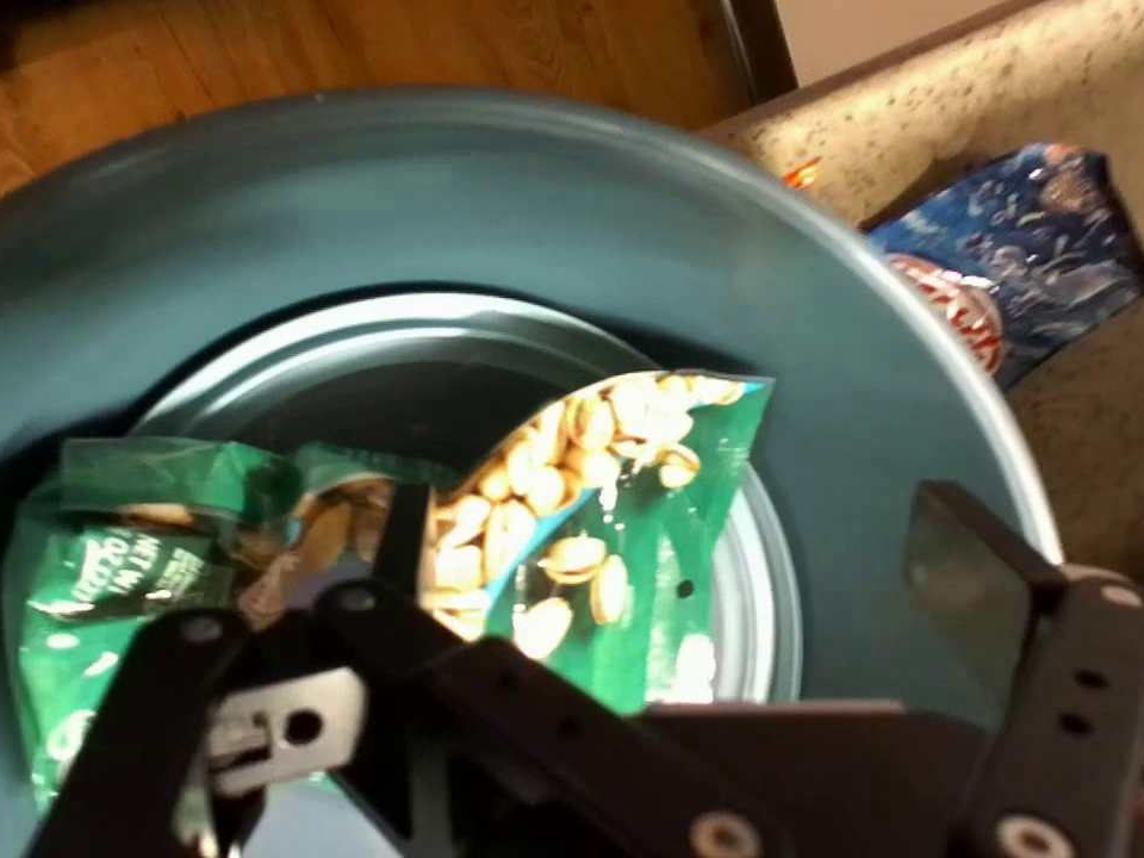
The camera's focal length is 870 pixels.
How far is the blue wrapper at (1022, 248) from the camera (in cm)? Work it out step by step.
Real size ≈ 7.5 cm
Edge pixels: (971, 173), (1080, 335)
Size in pixels = √((1080 − 971)² + (335 − 173)²) = 195 px
Distance = focal length × real size / size in pixels = 870 × 7.5 / 195 = 33.5 cm
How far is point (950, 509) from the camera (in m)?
0.147
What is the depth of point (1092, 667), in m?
0.094
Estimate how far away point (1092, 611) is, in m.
0.112
